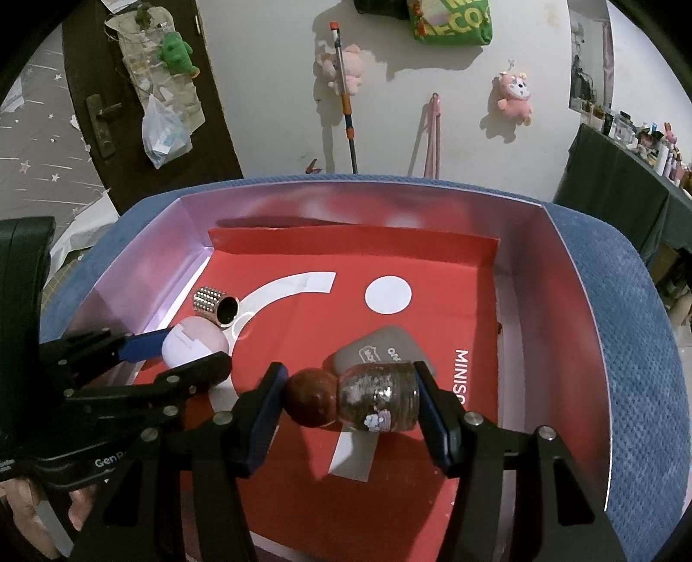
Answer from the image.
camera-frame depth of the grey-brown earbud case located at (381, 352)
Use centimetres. 13.7 cm
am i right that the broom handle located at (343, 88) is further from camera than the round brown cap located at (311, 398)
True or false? true
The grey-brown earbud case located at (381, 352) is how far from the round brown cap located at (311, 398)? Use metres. 0.052 m
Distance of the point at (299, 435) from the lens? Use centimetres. 13.1 cm
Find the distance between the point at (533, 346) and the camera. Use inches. 5.0 in
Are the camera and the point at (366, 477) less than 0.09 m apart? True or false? false
